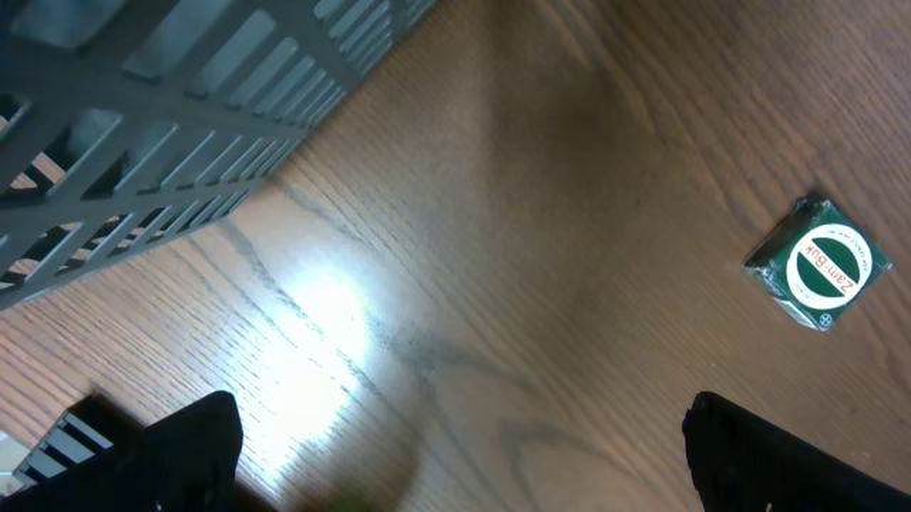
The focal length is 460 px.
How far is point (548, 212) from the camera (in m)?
0.312
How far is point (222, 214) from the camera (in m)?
0.267
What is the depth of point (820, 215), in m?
0.295
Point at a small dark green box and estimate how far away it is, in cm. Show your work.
Location: (814, 263)
Endpoints: (777, 301), (854, 225)
Size in the image = √((854 − 777)² + (301 − 225)²) = 108 px
Physical size ≈ 6.7 cm
Depth = focal length × physical size / size in the image = 460 × 6.7 / 108 = 28.5 cm
